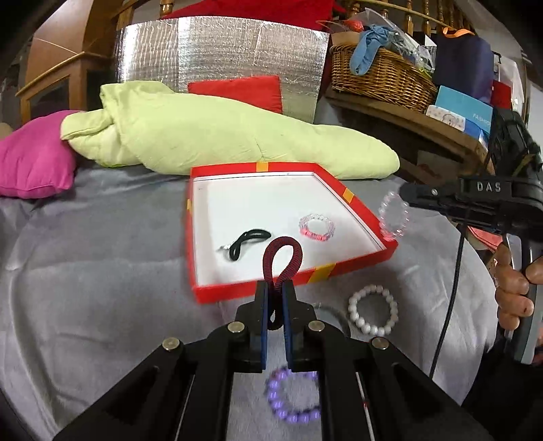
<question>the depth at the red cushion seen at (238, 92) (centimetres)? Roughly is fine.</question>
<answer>74 cm</answer>
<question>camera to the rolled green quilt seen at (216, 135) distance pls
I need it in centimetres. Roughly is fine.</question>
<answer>35 cm</answer>
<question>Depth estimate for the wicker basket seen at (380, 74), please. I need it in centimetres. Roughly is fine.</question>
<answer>51 cm</answer>
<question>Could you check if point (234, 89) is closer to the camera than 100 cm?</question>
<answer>Yes</answer>
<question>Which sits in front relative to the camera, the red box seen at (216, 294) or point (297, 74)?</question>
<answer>The red box seen at (216, 294)</answer>
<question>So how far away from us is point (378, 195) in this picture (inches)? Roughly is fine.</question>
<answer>18 in</answer>
